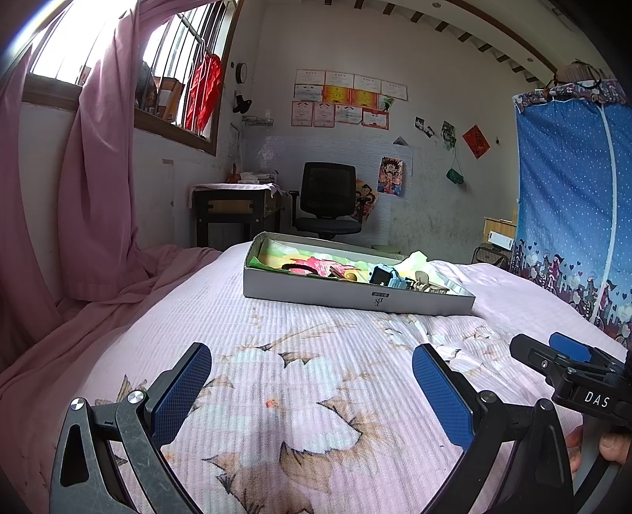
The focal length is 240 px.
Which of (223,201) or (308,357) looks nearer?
(308,357)

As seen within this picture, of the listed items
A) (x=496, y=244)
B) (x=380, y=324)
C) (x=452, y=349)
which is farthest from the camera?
(x=496, y=244)

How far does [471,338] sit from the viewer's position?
25.1cm

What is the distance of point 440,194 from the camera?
219.0cm

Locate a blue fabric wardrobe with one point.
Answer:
(572, 205)

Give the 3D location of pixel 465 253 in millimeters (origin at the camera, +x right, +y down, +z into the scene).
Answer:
(1753, -252, 2389)

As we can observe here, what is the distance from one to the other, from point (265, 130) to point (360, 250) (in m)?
2.005

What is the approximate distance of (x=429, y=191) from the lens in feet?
7.171

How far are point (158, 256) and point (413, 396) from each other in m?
0.850

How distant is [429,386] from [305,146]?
231.2cm

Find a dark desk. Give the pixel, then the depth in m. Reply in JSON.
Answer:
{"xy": [237, 209], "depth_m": 1.106}

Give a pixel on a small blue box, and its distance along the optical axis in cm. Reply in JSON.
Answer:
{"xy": [385, 276], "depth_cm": 34.5}

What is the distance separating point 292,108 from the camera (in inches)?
75.20

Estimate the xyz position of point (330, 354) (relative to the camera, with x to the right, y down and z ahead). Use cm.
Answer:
(1.4, 6.0, 17.9)

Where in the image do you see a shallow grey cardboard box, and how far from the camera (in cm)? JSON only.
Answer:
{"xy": [355, 298], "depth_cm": 28.6}

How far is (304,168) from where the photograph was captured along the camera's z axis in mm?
2091

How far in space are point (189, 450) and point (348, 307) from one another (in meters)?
0.231

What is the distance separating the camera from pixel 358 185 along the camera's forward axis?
2167 mm

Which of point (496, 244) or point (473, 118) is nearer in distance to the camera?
point (496, 244)

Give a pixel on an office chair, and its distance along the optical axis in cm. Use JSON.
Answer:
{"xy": [328, 201], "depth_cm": 195.0}

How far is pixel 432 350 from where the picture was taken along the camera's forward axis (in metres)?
0.092

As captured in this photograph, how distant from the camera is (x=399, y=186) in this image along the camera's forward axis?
2175mm
